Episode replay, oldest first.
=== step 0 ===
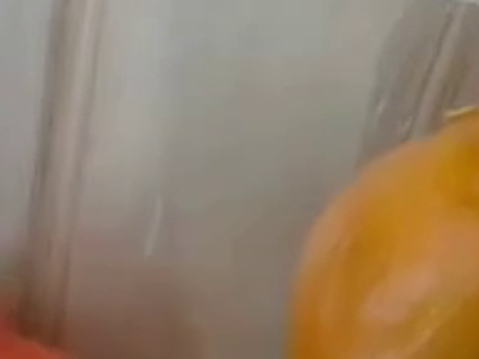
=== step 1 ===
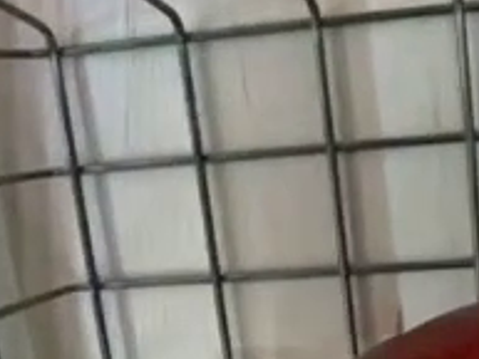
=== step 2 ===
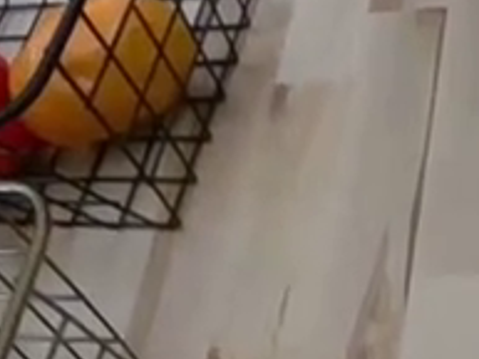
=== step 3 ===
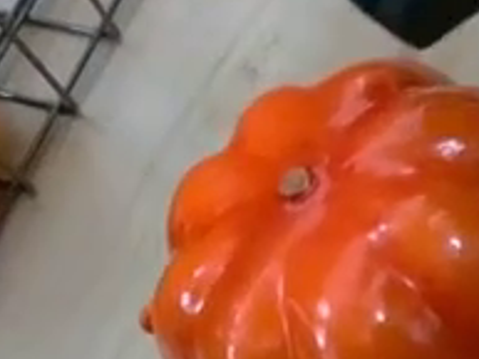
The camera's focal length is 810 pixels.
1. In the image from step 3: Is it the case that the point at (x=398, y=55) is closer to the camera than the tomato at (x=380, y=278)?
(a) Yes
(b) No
(b)
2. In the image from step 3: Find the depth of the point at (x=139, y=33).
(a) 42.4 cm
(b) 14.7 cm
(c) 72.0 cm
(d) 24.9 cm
(d)
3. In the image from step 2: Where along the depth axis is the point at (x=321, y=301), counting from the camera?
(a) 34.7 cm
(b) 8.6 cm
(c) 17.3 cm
(a)
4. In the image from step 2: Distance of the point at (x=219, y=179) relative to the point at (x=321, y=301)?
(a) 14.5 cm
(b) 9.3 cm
(b)
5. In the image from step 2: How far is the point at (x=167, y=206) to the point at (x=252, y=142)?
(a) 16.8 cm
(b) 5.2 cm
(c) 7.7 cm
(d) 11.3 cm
(b)
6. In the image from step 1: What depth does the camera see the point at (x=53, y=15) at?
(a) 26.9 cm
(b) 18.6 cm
(b)
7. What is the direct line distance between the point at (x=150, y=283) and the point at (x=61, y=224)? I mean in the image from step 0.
1.9 cm
